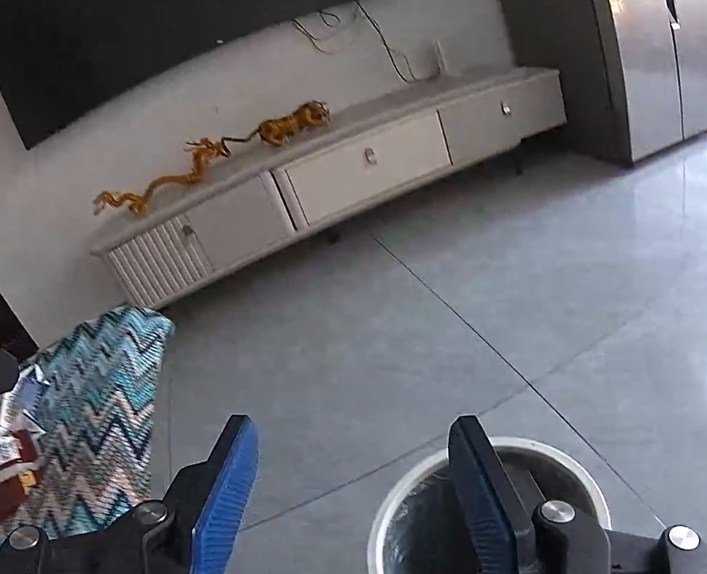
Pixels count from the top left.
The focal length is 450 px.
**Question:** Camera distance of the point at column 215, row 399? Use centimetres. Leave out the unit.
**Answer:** 112.1

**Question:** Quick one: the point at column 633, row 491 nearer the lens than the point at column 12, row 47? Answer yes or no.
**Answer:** Yes.

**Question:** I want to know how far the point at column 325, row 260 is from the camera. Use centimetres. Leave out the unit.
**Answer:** 155.5

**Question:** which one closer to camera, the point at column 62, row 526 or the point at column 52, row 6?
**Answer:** point at column 62, row 526

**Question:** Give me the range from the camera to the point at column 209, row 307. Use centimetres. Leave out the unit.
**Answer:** 155.8

